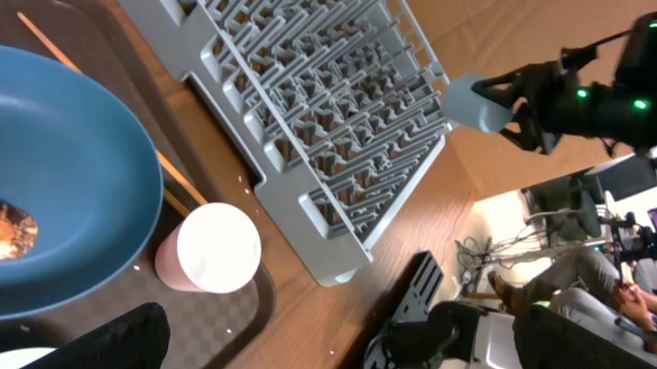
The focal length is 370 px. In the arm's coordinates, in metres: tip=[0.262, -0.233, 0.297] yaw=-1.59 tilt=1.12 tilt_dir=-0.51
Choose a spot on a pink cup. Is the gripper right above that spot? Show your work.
Pink cup: at (211, 249)
Where the gripper would land: (78, 355)
Gap right in the picture ≈ 0.057 m
Gap up in the picture ≈ 0.083 m
Picture right, in the arm's axes = (cos(yaw), sin(yaw)) = (cos(-1.59), sin(-1.59)) = (-0.019, -1.000)
Picture up, in the arm's axes = (-sin(yaw), cos(yaw)) = (1.000, -0.019)
Move = gap right × picture right + gap up × picture up = 0.057 × (-0.019, -1.000) + 0.083 × (1.000, -0.019) = (0.082, -0.059) m
New position = tip + move = (0.262, -0.233) + (0.082, -0.059) = (0.344, -0.292) m
Distance to move = √(0.082² + (-0.059)²) = 0.101 m
Lined up (within 0.02 m)? 0.101 ≥ 0.02, so no
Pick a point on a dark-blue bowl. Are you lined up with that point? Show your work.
Dark-blue bowl: at (71, 166)
Where the gripper would land: (78, 355)
Gap right in the picture ≈ -0.050 m
Gap up in the picture ≈ 0.151 m
Picture right, in the arm's axes = (cos(yaw), sin(yaw)) = (cos(-1.59), sin(-1.59)) = (-0.019, -1.000)
Picture up, in the arm's axes = (-sin(yaw), cos(yaw)) = (1.000, -0.019)
Move = gap right × picture right + gap up × picture up = -0.050 × (-0.019, -1.000) + 0.151 × (1.000, -0.019) = (0.152, 0.047) m
New position = tip + move = (0.262, -0.233) + (0.152, 0.047) = (0.414, -0.186) m
Distance to move = √(0.152² + 0.047²) = 0.159 m
Lined up (within 0.02 m)? 0.159 ≥ 0.02, so no
